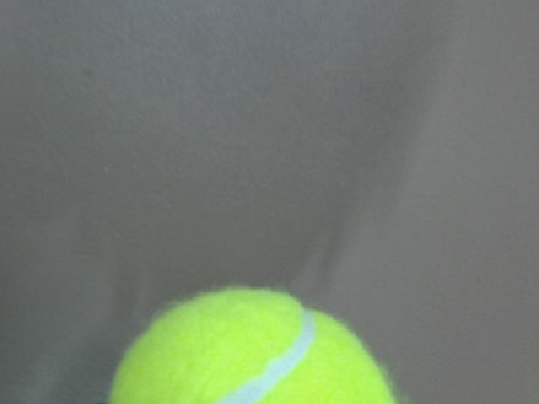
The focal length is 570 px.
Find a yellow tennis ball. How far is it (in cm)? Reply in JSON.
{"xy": [244, 353], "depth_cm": 11.0}
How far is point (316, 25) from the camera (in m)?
0.193
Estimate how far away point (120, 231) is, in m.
0.182
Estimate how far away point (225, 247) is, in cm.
18.9
